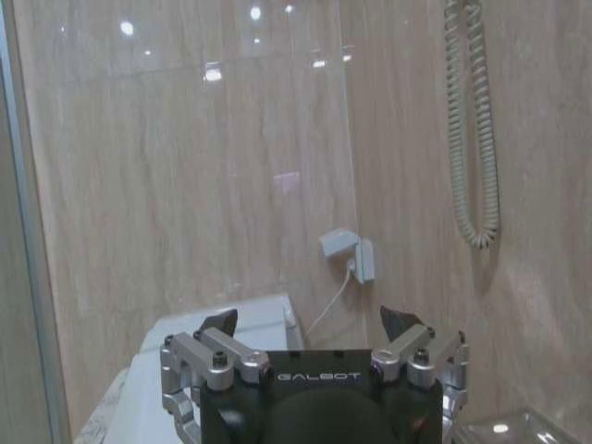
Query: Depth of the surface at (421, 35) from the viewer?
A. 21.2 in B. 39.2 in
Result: A
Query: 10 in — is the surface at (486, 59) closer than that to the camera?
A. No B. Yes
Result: A
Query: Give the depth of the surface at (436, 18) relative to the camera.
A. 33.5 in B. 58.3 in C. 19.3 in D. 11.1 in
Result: C
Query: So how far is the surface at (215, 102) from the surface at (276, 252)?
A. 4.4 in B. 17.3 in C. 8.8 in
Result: B
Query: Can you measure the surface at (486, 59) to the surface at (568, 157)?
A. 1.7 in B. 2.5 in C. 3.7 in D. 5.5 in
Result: D
